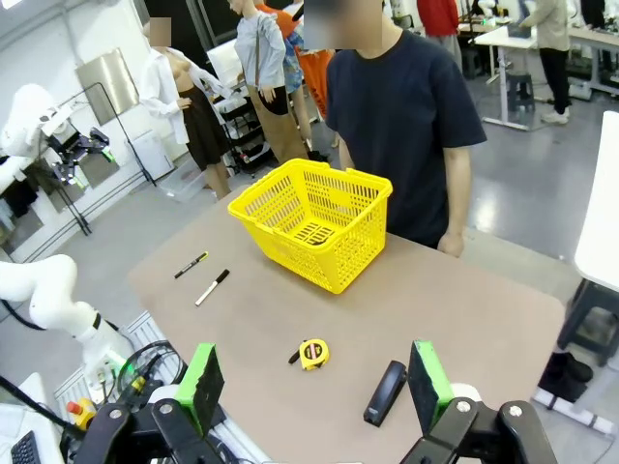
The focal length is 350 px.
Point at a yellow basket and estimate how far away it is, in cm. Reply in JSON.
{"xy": [314, 217], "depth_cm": 103.4}
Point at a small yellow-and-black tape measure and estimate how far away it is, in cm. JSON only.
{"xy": [312, 352], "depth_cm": 68.6}
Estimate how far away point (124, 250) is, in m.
3.064
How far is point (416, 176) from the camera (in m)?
0.906
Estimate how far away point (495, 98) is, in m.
3.518
